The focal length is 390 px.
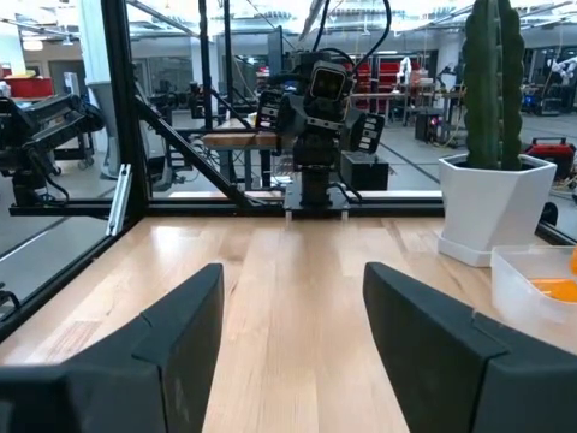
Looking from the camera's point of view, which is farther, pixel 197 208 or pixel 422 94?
pixel 422 94

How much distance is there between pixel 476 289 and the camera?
20.18 inches

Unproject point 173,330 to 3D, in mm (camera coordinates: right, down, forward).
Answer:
(-20, 20, 68)

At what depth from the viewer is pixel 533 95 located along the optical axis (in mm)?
4918

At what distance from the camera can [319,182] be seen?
0.744m

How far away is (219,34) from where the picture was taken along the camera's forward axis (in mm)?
3215

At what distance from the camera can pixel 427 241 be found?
0.662 m

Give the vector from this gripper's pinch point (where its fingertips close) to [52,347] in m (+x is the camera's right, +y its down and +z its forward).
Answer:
(-0.248, 0.116, 0.276)

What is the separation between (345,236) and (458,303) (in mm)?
601

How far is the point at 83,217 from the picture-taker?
2.576 feet

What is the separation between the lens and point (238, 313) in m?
0.453

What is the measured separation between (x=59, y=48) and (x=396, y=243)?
16.680 feet

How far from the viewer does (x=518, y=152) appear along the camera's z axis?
536mm

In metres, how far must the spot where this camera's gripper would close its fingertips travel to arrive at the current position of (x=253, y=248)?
0.528

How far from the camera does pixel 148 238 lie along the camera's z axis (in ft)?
2.196

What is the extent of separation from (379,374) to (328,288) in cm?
16.2

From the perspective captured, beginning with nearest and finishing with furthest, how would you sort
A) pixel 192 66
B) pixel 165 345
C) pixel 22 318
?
pixel 165 345, pixel 22 318, pixel 192 66

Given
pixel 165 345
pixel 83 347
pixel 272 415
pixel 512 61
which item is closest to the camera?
pixel 165 345

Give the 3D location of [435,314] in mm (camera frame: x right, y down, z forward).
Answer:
(29, 19, 78)

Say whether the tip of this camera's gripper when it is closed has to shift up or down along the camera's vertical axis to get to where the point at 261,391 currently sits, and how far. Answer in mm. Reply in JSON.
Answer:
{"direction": "down", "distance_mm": 134}

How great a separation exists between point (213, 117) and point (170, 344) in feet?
7.472

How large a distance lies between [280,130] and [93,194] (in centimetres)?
47.9

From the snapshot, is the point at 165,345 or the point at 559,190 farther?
the point at 559,190

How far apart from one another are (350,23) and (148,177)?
417.0cm

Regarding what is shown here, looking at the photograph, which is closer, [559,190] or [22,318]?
[22,318]

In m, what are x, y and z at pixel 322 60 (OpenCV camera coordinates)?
(0.051, -0.237, 0.597)

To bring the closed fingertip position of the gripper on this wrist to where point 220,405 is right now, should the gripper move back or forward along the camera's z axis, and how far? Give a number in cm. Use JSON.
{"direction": "forward", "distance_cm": 21.2}
